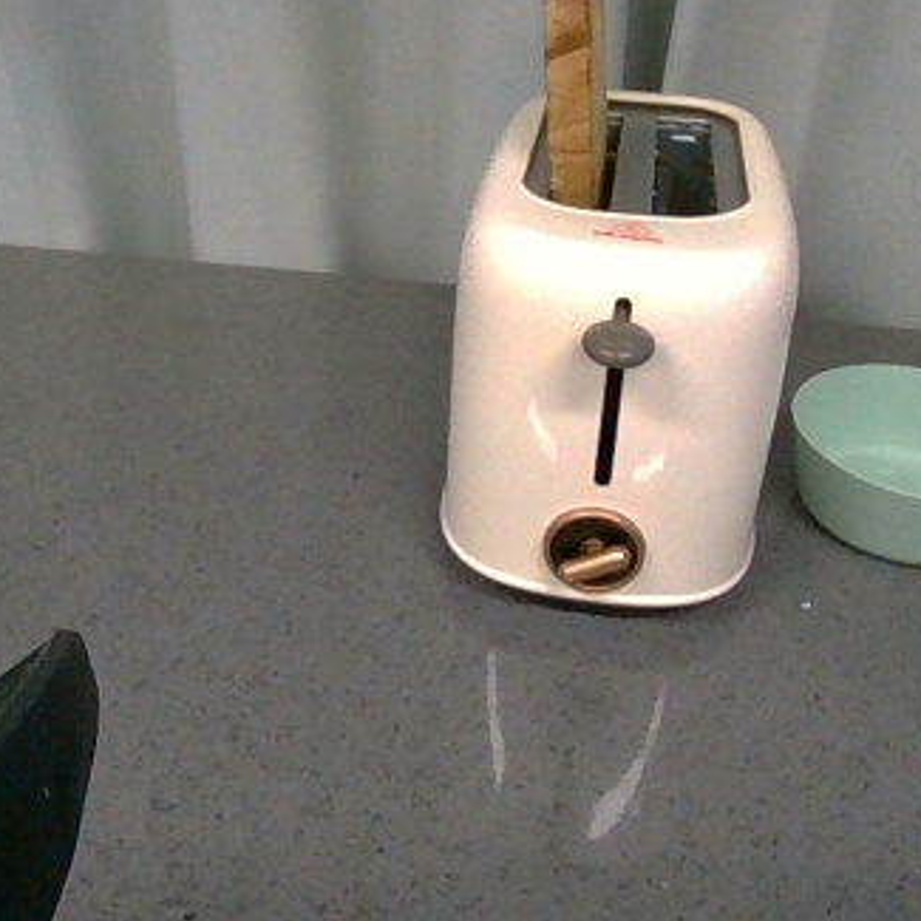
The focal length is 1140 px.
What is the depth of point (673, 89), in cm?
64.2
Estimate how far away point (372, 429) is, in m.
0.596
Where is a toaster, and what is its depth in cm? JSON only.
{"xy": [622, 327], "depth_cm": 37.4}
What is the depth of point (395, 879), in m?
0.358
